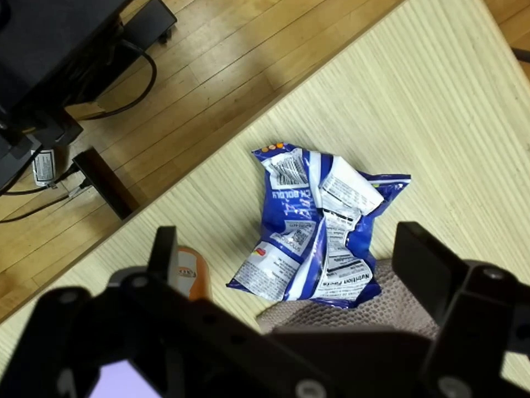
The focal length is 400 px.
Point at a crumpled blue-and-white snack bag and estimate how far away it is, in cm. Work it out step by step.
Position in the image: (317, 227)
Endpoints: (297, 299), (334, 155)
Apparent span = sqrt((334 - 297)^2 + (299 - 155)^2) = 149 px
Actual span ≈ 11.4 cm
Distance = focal length * actual span / apparent span = 400 * 11.4 / 149 = 30.6 cm
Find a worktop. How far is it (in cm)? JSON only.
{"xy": [433, 110], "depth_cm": 34.9}
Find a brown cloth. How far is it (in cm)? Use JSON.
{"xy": [396, 303], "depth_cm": 36.0}
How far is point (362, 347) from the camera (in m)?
0.09
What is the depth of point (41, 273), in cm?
113.2
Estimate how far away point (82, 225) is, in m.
1.10
